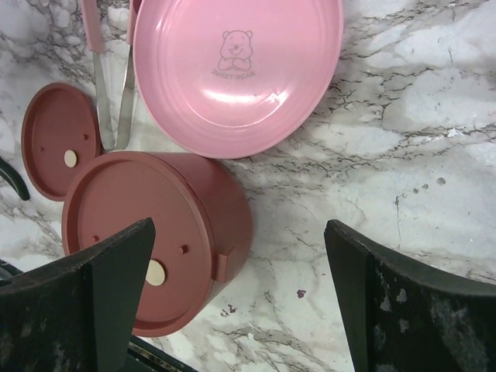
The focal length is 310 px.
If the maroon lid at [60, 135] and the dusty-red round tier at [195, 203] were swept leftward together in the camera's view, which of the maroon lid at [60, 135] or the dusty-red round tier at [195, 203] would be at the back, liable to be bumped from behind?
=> the dusty-red round tier
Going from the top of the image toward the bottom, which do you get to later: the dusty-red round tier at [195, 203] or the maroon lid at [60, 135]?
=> the dusty-red round tier
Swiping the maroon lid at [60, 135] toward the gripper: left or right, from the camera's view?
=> right
